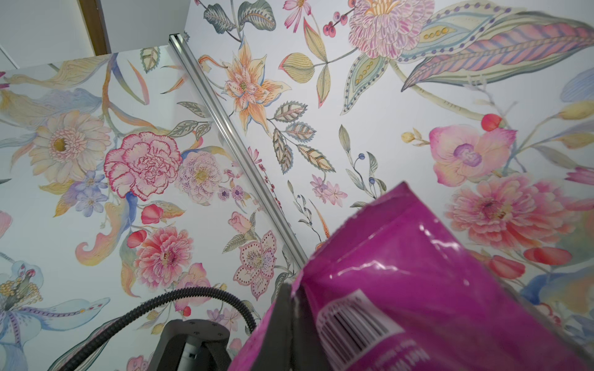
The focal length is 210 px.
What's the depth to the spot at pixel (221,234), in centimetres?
58.1 cm
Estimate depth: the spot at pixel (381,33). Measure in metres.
0.276 m
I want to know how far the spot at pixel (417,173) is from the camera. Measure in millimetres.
326 mm
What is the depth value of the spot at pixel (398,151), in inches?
13.0 in
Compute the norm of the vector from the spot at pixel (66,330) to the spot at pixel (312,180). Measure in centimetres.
56.1 cm
